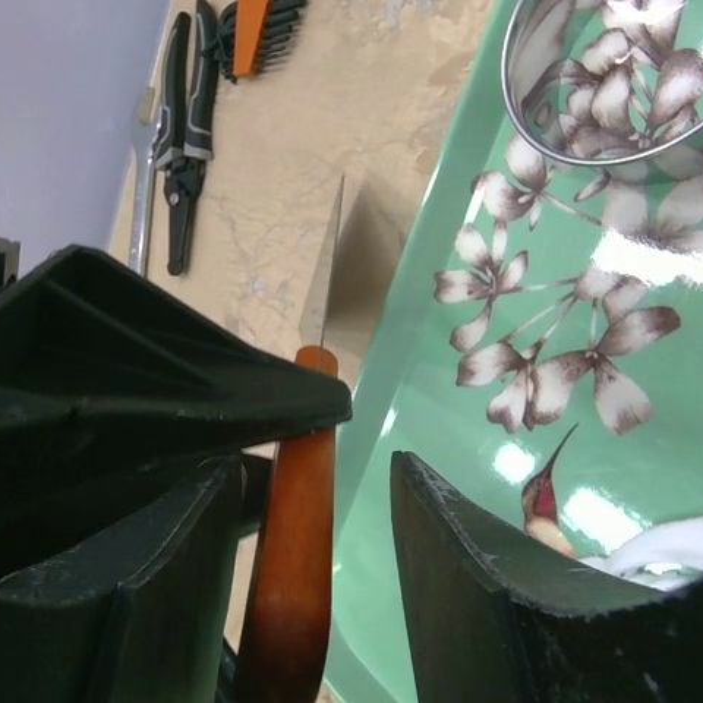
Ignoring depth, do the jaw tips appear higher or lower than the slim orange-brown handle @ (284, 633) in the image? higher
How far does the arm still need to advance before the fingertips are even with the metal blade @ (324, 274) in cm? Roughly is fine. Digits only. 17
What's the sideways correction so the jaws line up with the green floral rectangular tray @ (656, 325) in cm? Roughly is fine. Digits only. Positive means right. 11
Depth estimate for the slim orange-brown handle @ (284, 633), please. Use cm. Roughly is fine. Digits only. 11
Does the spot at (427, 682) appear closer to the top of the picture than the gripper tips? no
